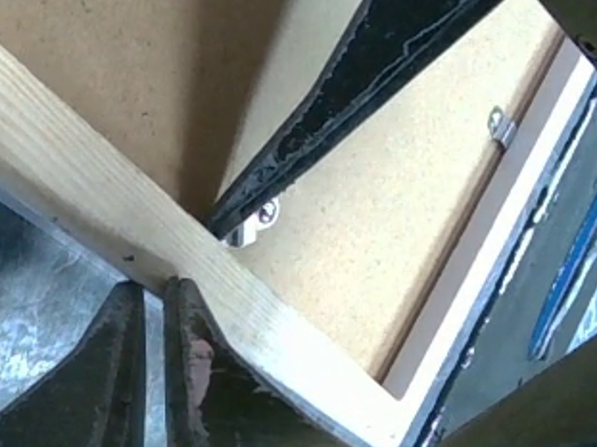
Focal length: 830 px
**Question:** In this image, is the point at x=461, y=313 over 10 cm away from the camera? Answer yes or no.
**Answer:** Yes

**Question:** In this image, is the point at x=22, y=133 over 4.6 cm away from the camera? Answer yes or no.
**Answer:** Yes

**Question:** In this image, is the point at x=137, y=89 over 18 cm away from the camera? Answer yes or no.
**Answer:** No

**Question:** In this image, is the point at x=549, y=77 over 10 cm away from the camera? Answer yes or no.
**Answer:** Yes

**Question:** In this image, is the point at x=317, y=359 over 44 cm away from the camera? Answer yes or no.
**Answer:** No

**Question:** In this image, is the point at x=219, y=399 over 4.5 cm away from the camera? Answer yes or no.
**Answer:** Yes

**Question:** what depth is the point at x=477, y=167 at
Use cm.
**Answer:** Roughly 26.4 cm.

